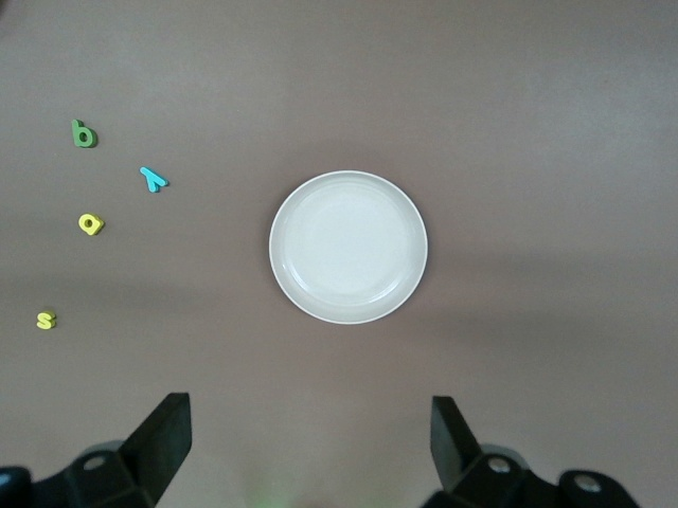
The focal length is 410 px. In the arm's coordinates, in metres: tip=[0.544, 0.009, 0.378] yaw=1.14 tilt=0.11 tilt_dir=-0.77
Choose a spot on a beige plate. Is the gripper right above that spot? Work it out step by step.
Beige plate: at (348, 246)
Where the gripper would land: (340, 238)
Offset right in the picture ≈ 0.009 m
Offset up in the picture ≈ -0.010 m
Picture right, in the arm's axes = (cos(yaw), sin(yaw)) = (cos(1.14), sin(1.14)) = (0.418, 0.909)
Picture up, in the arm's axes = (-sin(yaw), cos(yaw)) = (-0.909, 0.418)
Move = offset right × picture right + offset up × picture up = 0.009 × (0.418, 0.909) + (-0.010) × (-0.909, 0.418) = (0.013, 0.004) m
Target = tip + move = (0.544, 0.009) + (0.013, 0.004) = (0.557, 0.013) m
Length of the move = √(0.013² + 0.004²) = 0.014 m
Lined up (within 0.02 m)? 0.014 < 0.02, so yes
